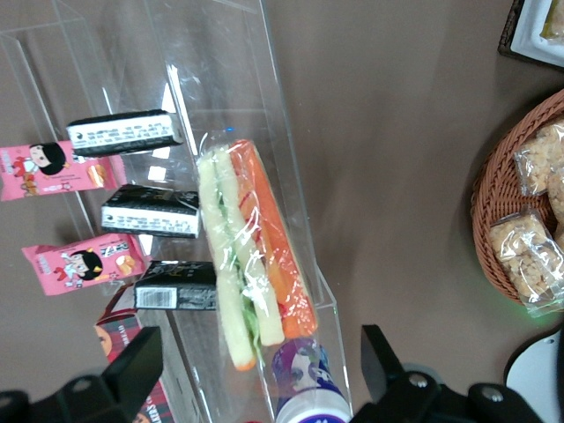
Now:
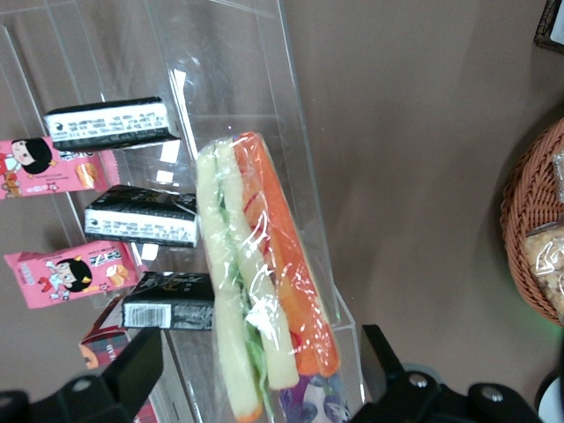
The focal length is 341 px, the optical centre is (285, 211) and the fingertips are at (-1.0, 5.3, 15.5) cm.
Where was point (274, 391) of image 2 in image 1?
[265, 347]
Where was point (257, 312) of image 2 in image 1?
[251, 287]
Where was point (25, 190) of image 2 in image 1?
[41, 190]
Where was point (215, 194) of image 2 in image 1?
[215, 193]
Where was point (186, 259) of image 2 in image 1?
[187, 250]
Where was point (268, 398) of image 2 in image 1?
[260, 352]
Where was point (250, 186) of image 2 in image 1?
[244, 186]
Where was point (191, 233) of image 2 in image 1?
[193, 225]
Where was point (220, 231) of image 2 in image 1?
[220, 223]
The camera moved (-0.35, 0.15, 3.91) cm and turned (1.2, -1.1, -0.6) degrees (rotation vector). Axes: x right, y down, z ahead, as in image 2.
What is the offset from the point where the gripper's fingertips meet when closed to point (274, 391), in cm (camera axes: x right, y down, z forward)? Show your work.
Same point in image 1: (265, 347)
Lens distortion: small
With the camera's turn undone = (265, 347) rotated by (-1.2, 1.1, 0.6) degrees = (270, 355)
Disparity in y = 355 - 391 = -36 px
Pixels from centre = 355 - 211 = 144 px
Depth = (focal length * move down - pixels from centre * move ahead) / disparity = (341 * 0.15 - 144 * 3.91) / (-36) = (51.15 - 563.04) / (-36) = -511.89 / (-36) = 14.2 cm
Right of the camera = (x - centre x) * depth / focal length = (274 - 285) * 14.2 / 341 = -0.5 cm
Down from the camera = (y - centre y) * depth / focal length = (391 - 211) * 14.2 / 341 = 7.5 cm
Offset = (right, down, depth) - fingertips = (-0.5, 7.5, 14.2) - (-1.0, 5.3, 15.5) = (0.5, 2.2, -1.3) cm
Would the fingertips close on that exact spot? no
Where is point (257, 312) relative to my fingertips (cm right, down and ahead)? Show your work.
Same point in image 1: (251, 287)
Lens distortion: small
With the camera's turn undone = (251, 287) rotated by (-1.2, 1.1, 0.6) degrees = (257, 294)
Disparity in y = 294 - 312 = -18 px
Pixels from centre = 294 - 211 = 83 px
Depth = (focal length * move down - pixels from centre * move ahead) / disparity = (341 * 0.15 - 83 * 3.91) / (-18) = (51.15 - 324.53) / (-18) = -273.38 / (-18) = 15.2 cm
Right of the camera = (x - centre x) * depth / focal length = (257 - 285) * 15.2 / 341 = -1.2 cm
Down from the camera = (y - centre y) * depth / focal length = (312 - 211) * 15.2 / 341 = 4.5 cm
Offset = (right, down, depth) - fingertips = (-1.2, 4.5, 15.2) - (-1.0, 5.3, 15.5) = (-0.2, -0.8, -0.3) cm
Would the fingertips close on that exact spot? yes
